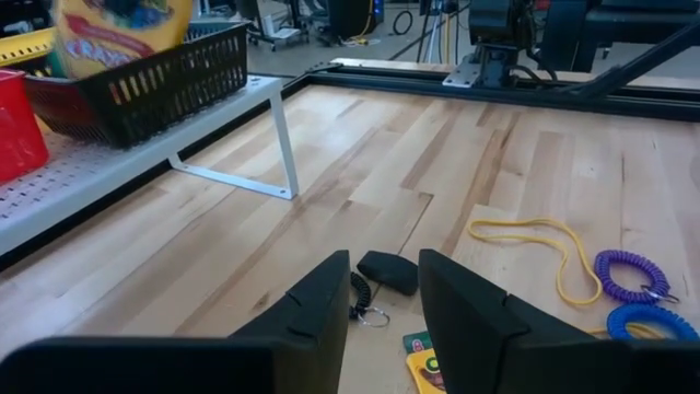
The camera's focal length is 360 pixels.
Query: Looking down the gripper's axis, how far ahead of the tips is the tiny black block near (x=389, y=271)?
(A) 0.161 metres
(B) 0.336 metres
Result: A
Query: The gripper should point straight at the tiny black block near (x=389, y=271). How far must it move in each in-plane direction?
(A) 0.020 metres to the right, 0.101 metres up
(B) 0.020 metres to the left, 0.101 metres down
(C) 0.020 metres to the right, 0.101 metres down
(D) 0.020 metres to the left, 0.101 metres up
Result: C
